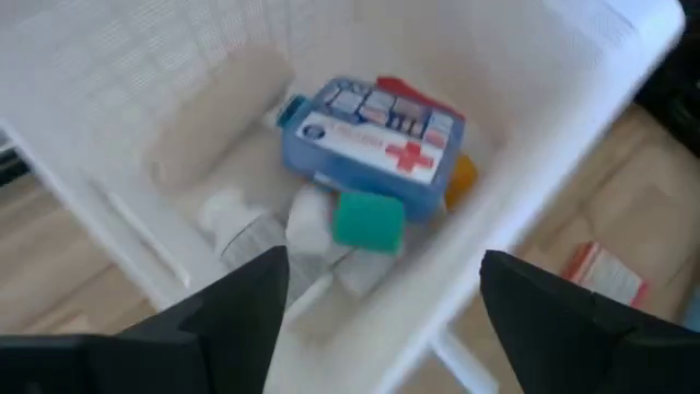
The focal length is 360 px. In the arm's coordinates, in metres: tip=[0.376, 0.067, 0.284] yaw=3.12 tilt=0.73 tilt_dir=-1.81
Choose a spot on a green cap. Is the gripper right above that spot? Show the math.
Green cap: pixel (366, 220)
Going straight down, the gripper lands at: (311, 314)
Gap right in the image ≈ 0.036 m
Gap up in the image ≈ 0.072 m
Image right, in the arm's axes = (cos(yaw), sin(yaw)) = (cos(3.12), sin(3.12)) = (-1.000, 0.022)
Image up, in the arm's axes = (-sin(yaw), cos(yaw)) = (-0.022, -1.000)
Move = gap right · image right + gap up · image up = 0.036 · (-1.000, 0.022) + 0.072 · (-0.022, -1.000) = (-0.038, -0.071) m
New position = tip + move = (0.376, 0.067) + (-0.038, -0.071) = (0.338, -0.004) m
Length of the move = √((-0.038)² + (-0.071)²) = 0.081 m
Lined up (within 0.02 m)? 0.081 ≥ 0.02, so no
